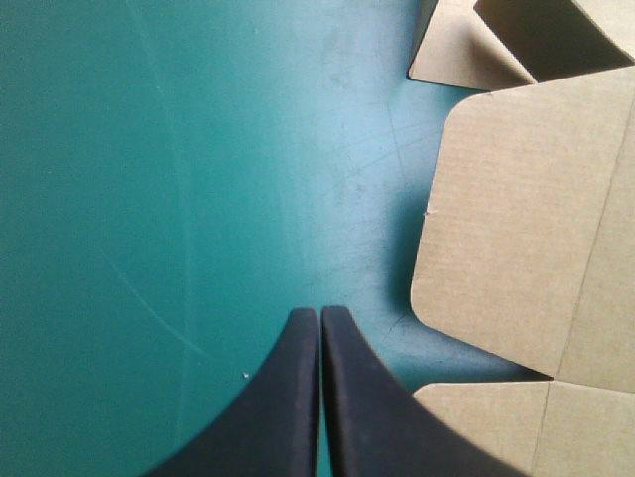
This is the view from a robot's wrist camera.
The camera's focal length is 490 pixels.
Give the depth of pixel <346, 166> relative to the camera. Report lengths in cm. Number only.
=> 33.3
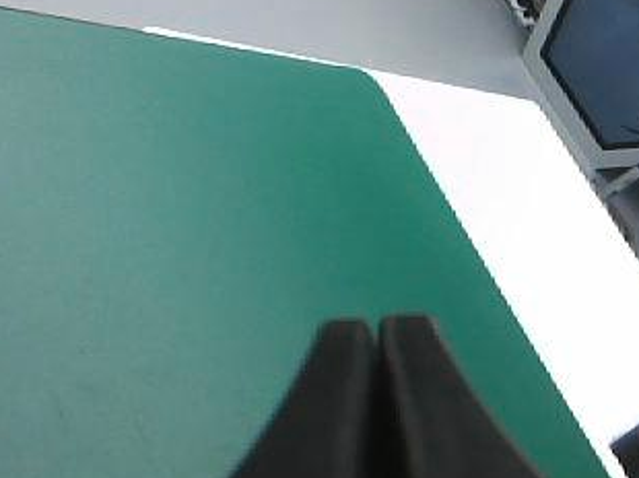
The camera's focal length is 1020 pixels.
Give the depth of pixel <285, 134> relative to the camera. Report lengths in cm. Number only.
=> 81.3
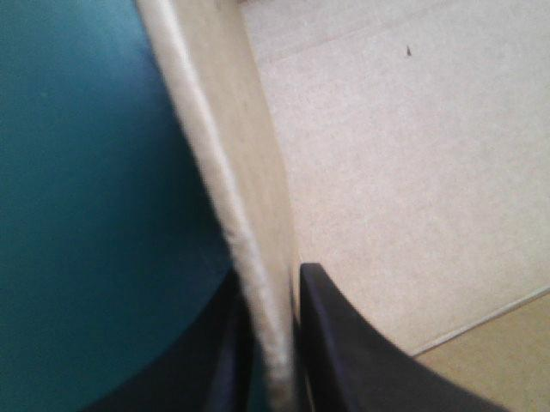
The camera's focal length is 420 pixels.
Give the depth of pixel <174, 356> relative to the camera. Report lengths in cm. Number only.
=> 7.5
